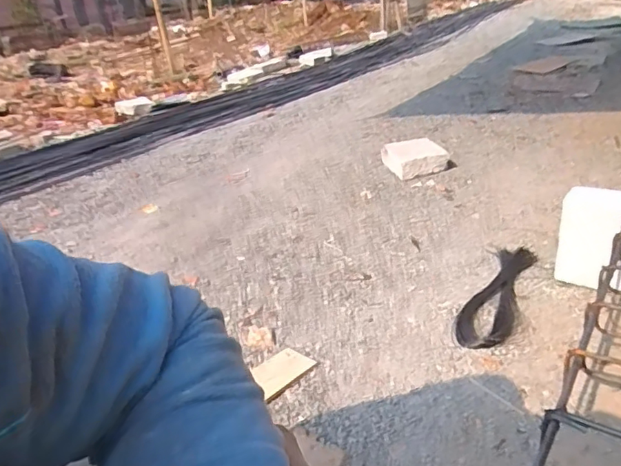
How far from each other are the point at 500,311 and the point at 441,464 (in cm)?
42.4

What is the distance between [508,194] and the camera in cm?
172.0

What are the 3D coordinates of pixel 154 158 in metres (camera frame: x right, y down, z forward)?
(-0.714, -0.343, 2.411)

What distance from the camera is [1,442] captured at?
0.204m

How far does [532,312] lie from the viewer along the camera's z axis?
112.4 centimetres

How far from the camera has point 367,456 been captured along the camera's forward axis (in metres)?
0.819

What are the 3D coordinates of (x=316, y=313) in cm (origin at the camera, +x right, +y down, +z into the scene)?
(1.4, 18.4, 119.9)

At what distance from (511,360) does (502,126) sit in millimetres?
1700

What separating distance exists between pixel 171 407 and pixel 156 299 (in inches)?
2.33

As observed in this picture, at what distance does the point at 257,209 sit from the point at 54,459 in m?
1.533

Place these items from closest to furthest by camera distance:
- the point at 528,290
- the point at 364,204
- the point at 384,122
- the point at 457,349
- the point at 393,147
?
the point at 457,349
the point at 528,290
the point at 364,204
the point at 393,147
the point at 384,122

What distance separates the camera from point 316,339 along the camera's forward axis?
1.104m

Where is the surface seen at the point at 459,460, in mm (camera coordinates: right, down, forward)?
(225, 343, 796)

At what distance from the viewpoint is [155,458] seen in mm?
242

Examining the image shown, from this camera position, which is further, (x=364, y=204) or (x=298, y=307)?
(x=364, y=204)

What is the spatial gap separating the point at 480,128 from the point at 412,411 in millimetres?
1815

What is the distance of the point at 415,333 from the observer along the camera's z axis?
109.8cm

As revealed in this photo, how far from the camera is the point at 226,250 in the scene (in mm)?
1524

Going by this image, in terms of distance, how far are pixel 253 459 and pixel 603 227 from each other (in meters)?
1.112

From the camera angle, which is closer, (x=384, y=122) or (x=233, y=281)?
(x=233, y=281)

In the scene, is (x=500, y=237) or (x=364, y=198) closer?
(x=500, y=237)

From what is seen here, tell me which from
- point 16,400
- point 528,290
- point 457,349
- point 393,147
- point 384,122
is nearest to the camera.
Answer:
point 16,400

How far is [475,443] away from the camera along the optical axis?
2.695 feet
